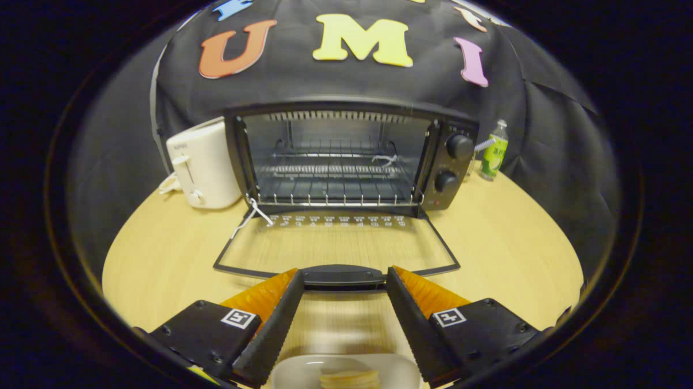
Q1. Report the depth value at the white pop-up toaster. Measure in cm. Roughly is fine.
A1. Roughly 22 cm.

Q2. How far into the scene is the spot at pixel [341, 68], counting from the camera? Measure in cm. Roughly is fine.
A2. I'd estimate 48 cm.

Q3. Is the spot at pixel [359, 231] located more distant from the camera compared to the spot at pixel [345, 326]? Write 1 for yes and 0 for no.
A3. 1

